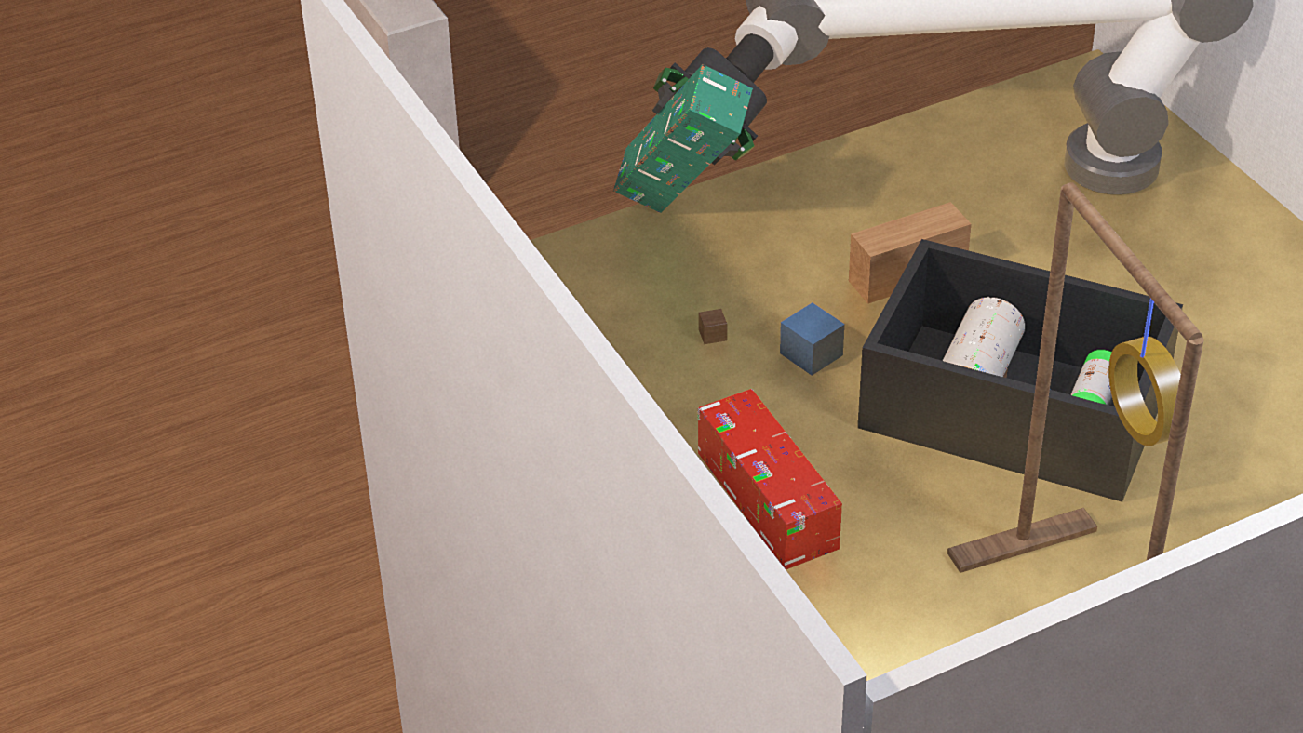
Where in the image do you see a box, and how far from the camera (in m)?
[769,479], 2.420 m

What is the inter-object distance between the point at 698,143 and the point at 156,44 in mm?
2396

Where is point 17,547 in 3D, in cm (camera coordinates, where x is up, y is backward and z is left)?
(-29.2, -374.9, 102.3)

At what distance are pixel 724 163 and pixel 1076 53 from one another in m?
0.805

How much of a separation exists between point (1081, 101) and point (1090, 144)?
0.058 metres

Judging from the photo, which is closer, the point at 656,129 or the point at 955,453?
the point at 955,453

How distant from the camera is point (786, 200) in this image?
9.452 feet

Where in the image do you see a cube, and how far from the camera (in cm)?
(712,326), 266.7 cm

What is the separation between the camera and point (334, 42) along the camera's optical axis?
2412mm

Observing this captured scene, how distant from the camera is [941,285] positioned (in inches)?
104.19

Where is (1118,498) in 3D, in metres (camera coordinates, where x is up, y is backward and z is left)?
(-0.141, -2.484, -0.499)

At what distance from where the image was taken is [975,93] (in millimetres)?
3042

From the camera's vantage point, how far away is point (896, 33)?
2860 millimetres

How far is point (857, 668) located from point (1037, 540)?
74.7cm

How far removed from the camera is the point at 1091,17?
9.111 ft

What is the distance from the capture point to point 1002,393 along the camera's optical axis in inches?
96.70

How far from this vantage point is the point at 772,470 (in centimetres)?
243.0

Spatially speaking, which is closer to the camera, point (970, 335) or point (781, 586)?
point (781, 586)

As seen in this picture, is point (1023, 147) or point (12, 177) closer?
point (1023, 147)
